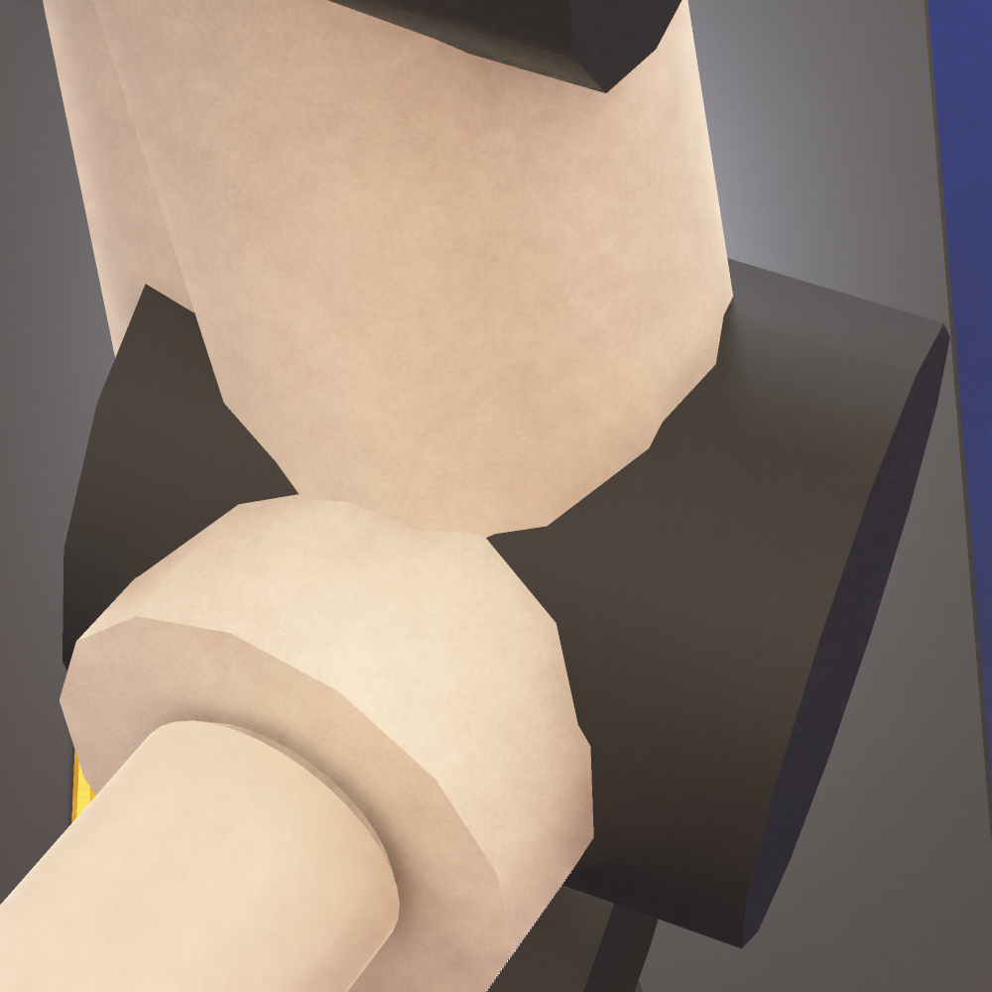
Prompt: Where along the depth axis is the spot at (x=596, y=510), counting from the camera? Reply in plain English.
Response: The spot at (x=596, y=510) lies at roughly 39.1cm from the camera.

Prompt: What's the camera depth reading for the spot at (x=632, y=912)? Reply in plain English.
Response: The spot at (x=632, y=912) sits 63.2cm from the camera.

Prompt: Between the spot at (x=650, y=940) and the spot at (x=701, y=687), which is nearer the lens? Reply in plain English.
Response: Out of the spot at (x=701, y=687) and the spot at (x=650, y=940), closest to the camera is the spot at (x=701, y=687).

